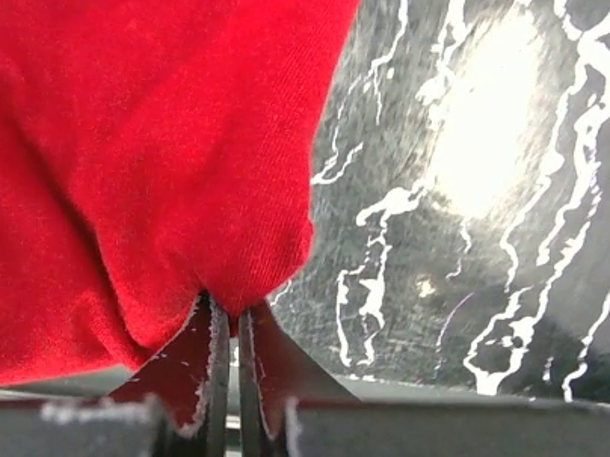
**Let me check the distance from the point at [554, 169] to the point at [348, 86]. [centimeters]**
8.3

**Let me check the distance from the point at [411, 27] to the point at [293, 0]. [centimeters]**
6.1

**Let me check the distance from the point at [406, 44] to the point at [249, 42]. [centimeters]**
6.8

**How far back from the point at [406, 44] is the point at [468, 242] along the optical axis? [centimeters]**
3.3

**Tell me the distance from the viewpoint to the point at [411, 27]. [centimeters]**
19.4

